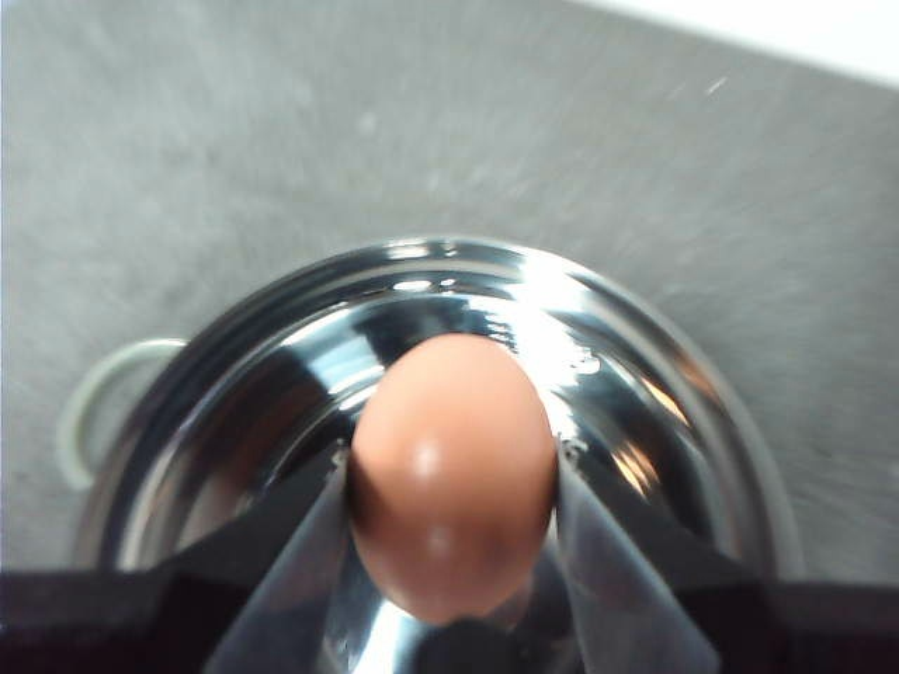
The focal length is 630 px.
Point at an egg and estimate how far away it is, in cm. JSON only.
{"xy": [451, 476], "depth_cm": 10.9}
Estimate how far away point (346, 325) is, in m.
0.24
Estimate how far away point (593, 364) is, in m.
0.24
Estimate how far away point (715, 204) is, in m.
0.41
